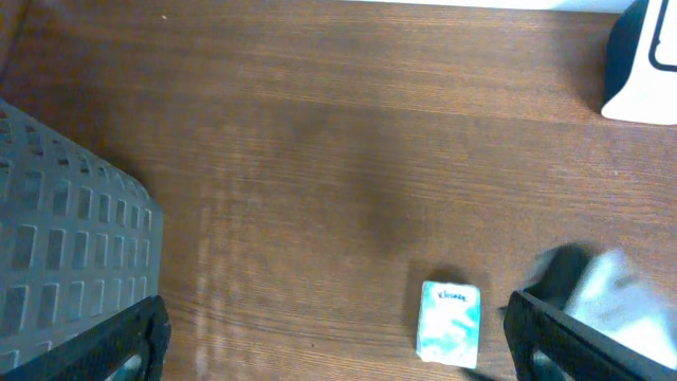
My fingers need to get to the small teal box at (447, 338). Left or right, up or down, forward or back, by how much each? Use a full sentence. Relative to the gripper's fingertips, the small teal box is positioned 4.1 inches to the right, 7.9 inches down and 6.5 inches forward.
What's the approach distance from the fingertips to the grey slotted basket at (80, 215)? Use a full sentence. Counting only the direction the gripper points, the grey slotted basket is ahead of the jaw tips by 6.0 inches.
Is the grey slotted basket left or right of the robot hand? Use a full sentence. The grey slotted basket is positioned to the gripper's left.
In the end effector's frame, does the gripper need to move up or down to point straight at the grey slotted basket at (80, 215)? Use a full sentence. In the gripper's frame, the vertical direction toward the grey slotted basket at (80, 215) is down.
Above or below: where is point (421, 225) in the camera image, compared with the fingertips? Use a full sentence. Point (421, 225) appears above the fingertips in the camera image.
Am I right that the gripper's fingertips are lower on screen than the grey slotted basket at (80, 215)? Yes.
